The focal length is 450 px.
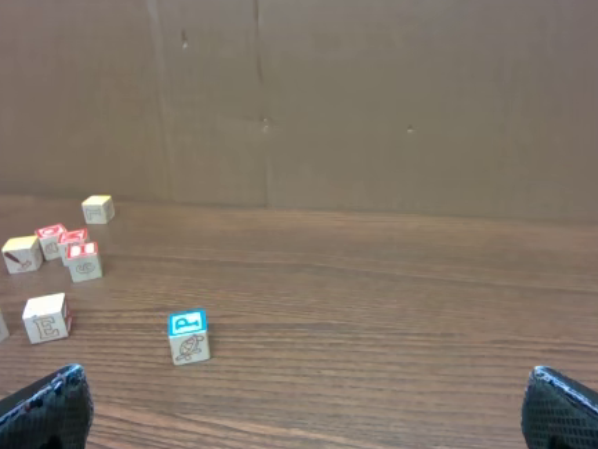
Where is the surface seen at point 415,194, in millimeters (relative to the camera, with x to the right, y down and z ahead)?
(157, -41, 603)

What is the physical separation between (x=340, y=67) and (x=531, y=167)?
27.0 centimetres

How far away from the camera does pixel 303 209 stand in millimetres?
645

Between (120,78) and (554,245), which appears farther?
(120,78)

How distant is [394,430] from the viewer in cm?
30.5

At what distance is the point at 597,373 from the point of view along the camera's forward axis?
34.5 centimetres

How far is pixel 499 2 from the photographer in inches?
19.21

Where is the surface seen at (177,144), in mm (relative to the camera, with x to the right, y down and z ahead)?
(-173, -114, 641)

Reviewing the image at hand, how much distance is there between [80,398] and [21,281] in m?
0.478

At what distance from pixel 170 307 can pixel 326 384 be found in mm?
182

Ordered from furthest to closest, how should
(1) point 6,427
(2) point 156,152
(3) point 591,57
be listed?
1. (2) point 156,152
2. (3) point 591,57
3. (1) point 6,427

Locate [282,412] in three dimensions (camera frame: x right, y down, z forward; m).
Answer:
(-0.012, 0.135, 0.322)

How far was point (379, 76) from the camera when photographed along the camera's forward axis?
0.547 m

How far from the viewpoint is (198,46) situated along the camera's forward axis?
22.66 inches

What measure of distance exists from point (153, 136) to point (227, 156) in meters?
0.112

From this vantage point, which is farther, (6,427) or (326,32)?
(326,32)

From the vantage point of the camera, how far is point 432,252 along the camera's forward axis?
1.720 ft

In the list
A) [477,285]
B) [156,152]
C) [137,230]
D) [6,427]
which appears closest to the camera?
[6,427]

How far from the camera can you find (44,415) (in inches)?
3.11

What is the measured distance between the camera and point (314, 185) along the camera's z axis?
626mm

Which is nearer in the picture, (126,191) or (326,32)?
(326,32)

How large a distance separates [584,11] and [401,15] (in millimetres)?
194

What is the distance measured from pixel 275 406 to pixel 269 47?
1.389 ft
